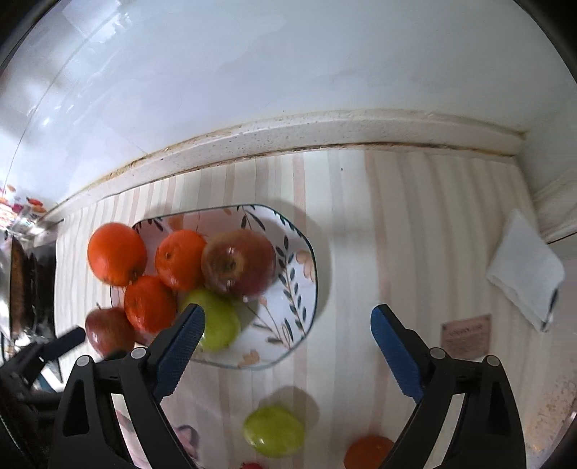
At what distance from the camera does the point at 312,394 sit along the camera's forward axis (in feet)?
0.612

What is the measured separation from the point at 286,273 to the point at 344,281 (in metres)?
0.056

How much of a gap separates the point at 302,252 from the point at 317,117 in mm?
143

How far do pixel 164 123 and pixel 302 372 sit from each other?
30.7 cm

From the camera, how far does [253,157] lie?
26.2cm

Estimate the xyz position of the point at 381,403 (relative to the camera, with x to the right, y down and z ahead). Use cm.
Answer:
(9.6, 16.1, 16.9)

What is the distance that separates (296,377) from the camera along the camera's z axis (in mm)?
194

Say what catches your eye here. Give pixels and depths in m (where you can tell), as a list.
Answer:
- folded white cloth (525,274)
- floral plate (299,289): 0.196 m
- loose green apple (274,431): 0.144 m
- dark red apple (238,263): 0.165 m
- striped counter (397,224): 0.208 m
- small brown label (467,337): 0.164 m

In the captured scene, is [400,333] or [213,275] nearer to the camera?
[400,333]

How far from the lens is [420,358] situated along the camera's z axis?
0.064m

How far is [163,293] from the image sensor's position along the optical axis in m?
0.201

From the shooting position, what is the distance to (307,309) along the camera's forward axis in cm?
18.4

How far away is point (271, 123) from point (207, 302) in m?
0.191

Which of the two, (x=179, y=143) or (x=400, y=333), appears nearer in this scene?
(x=400, y=333)

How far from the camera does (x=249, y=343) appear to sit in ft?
0.654

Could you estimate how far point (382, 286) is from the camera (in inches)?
7.80

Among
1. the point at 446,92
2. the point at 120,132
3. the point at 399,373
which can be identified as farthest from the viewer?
the point at 120,132

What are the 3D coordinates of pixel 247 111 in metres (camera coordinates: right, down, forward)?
(-0.041, -0.141, 0.202)
